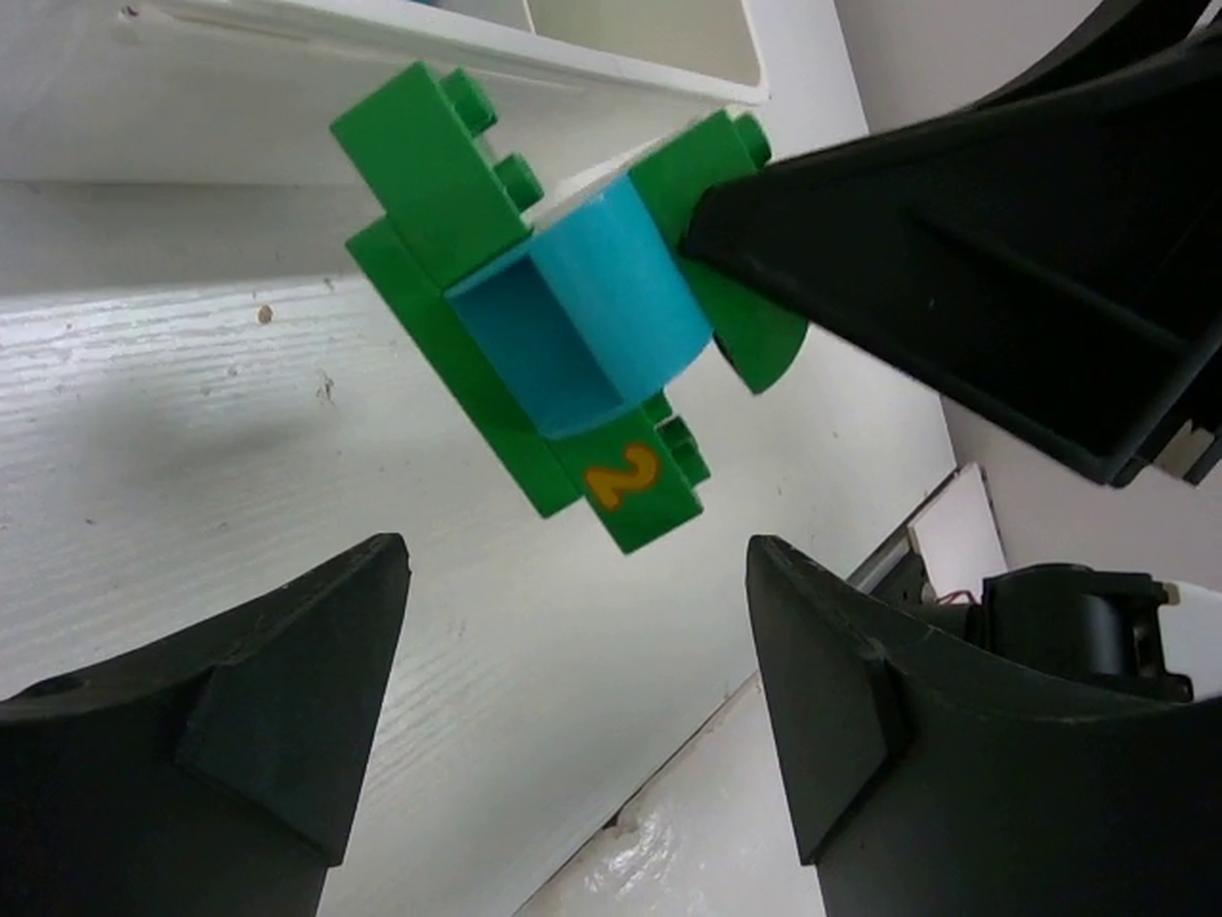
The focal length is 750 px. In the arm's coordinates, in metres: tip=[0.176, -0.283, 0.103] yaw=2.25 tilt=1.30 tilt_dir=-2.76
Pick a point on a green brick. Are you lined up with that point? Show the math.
Green brick: pixel (413, 297)
Going straight down, the gripper lands at: (337, 594)
Offset right in the image: about -0.042 m (as if seen from straight overhead; perspective puts the point's pixel right of the landing spot)
Offset up in the image: about 0.040 m
Image right, in the arm's axes = (cos(yaw), sin(yaw)) = (cos(2.25), sin(2.25)) = (-0.628, 0.778)
Image up, in the arm's axes = (-sin(yaw), cos(yaw)) = (-0.778, -0.628)
Move = offset right * image right + offset up * image up = -0.042 * (-0.628, 0.778) + 0.040 * (-0.778, -0.628) = (-0.005, -0.058) m
Target = tip + move = (0.176, -0.283) + (-0.005, -0.058) = (0.171, -0.341) m
Distance to move = sqrt((-0.005)^2 + (-0.058)^2) = 0.058 m
Lined up (within 0.02 m)? 0.058 >= 0.02, so no
